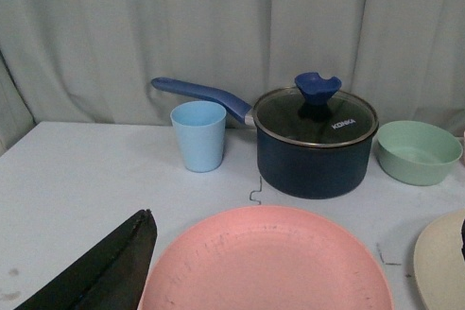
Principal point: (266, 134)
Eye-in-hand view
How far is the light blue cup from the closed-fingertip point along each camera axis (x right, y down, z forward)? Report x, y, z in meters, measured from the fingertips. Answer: (-0.103, 0.000, 0.422)
